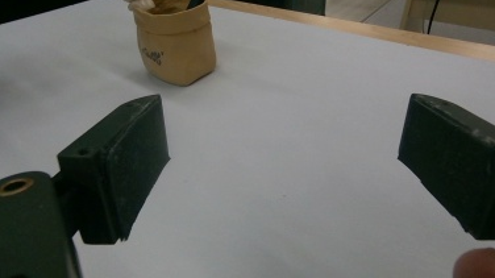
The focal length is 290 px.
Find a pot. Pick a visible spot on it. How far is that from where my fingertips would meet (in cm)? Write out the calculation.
Where the fingertips would meet: at (290, 136), depth ≈ 11.2 cm
Pot: at (175, 34), depth ≈ 26.8 cm
Ahead = object depth - fingertip depth = 26.8 - 11.2 = 15.6 cm
Right of the fingertips ≈ -9.5 cm
Down from the fingertips ≈ -8.6 cm
Distance = sqrt(ahead^2 + right^2 + down^2) = sqrt(15.6^2 + (-9.5)^2 + (-8.6)^2) = 20.2 cm
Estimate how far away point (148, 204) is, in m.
0.190
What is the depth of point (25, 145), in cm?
24.1
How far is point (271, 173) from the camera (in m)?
0.206
